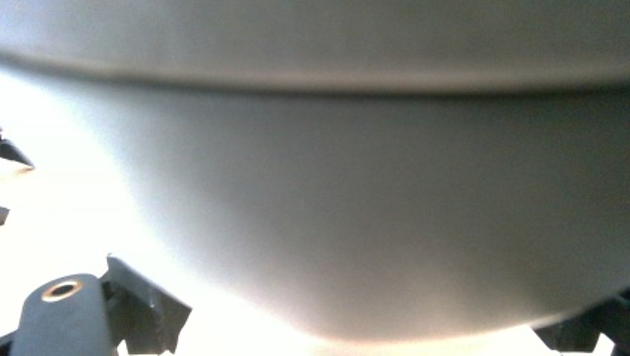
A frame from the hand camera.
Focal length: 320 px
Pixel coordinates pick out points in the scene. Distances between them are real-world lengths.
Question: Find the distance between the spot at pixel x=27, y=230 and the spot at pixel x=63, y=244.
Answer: 49 mm

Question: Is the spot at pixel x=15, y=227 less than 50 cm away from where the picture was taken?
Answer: yep

